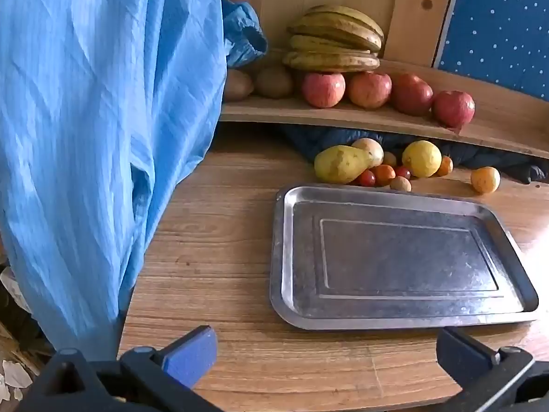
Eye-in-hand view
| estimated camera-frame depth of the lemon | 458 millimeters |
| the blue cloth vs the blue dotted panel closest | The blue cloth |
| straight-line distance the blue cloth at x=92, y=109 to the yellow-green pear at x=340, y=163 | 294 millimeters |
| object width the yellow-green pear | 49 millimeters |
